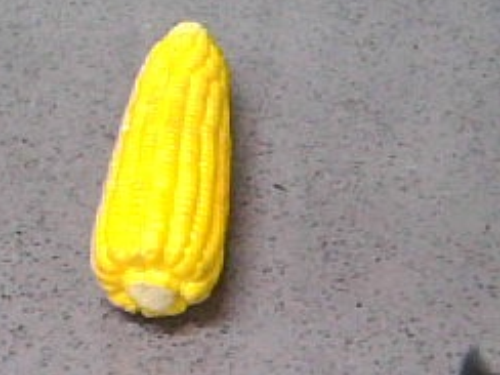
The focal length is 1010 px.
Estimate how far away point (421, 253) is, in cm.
42.0
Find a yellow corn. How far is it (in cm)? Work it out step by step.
Pixel: (162, 216)
Edge pixels: (112, 163), (230, 176)
Size in the image = sqrt((230 - 112)**2 + (176 - 163)**2) = 119 px
Physical size ~ 4.8 cm
Depth = focal length * physical size / size in the image = 1010 * 4.8 / 119 = 40.7 cm
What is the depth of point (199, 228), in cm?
37.7
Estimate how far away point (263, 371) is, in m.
0.376
